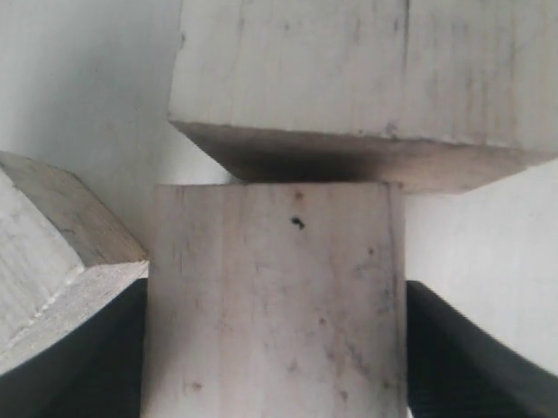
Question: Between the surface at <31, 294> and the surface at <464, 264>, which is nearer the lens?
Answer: The surface at <31, 294>.

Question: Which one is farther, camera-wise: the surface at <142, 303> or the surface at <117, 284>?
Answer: The surface at <117, 284>.

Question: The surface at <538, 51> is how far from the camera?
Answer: 8.5 cm.

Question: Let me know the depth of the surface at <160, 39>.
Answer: 17.5 cm.

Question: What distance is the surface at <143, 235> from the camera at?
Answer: 17.0 cm.

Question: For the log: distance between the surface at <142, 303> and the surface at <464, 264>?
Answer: 10.8 cm.

